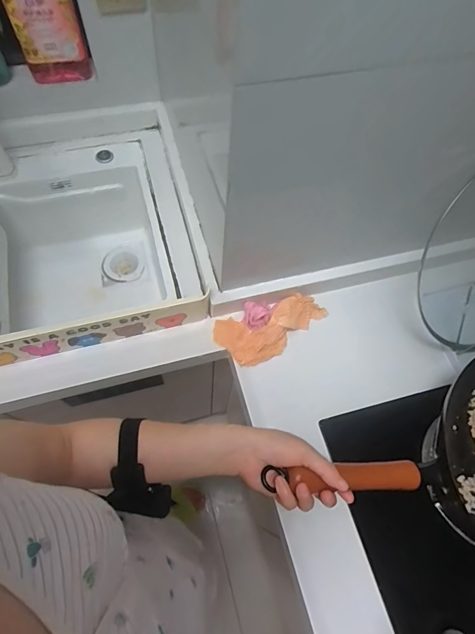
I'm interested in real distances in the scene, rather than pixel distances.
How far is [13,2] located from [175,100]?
1.014 feet

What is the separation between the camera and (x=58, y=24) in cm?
59.4

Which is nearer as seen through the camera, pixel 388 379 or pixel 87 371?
pixel 87 371

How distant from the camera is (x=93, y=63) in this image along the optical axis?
0.649 metres

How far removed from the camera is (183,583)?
15.59 inches

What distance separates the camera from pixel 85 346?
605mm

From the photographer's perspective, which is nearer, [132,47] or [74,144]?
[132,47]

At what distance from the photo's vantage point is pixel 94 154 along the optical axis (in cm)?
79.6

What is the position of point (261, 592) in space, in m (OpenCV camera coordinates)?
(0.073, 0.854, 1.124)

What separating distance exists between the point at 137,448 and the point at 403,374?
0.515 meters

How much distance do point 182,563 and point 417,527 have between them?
0.367 m

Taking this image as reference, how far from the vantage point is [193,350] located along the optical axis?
616mm

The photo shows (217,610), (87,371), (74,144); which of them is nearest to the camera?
(87,371)

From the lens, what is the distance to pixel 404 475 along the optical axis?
0.410 meters

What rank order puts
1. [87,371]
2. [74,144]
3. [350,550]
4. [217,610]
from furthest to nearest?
[217,610] > [74,144] > [87,371] > [350,550]

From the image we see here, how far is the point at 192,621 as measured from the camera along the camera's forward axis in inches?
14.53

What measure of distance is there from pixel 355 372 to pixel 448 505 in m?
0.261

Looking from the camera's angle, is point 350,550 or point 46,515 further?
point 350,550

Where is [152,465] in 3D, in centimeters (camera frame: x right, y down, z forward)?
(-9.2, 15.9, 38.6)

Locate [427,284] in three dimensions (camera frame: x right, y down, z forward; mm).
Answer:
(356, -61, 697)

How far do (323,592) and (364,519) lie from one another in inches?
5.52

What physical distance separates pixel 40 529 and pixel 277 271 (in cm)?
49.0

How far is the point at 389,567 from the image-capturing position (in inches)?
21.70
